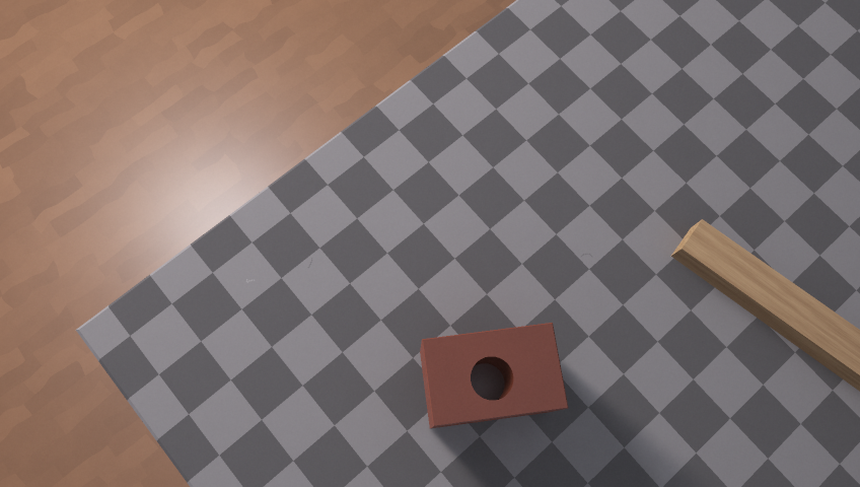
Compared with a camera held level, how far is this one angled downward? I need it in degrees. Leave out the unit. 74
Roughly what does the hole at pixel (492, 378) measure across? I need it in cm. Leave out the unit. 2.1
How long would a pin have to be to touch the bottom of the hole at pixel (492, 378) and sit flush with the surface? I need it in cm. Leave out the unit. 3.2
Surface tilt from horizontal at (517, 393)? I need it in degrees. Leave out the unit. 1
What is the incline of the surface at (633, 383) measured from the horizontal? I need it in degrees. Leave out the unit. 0
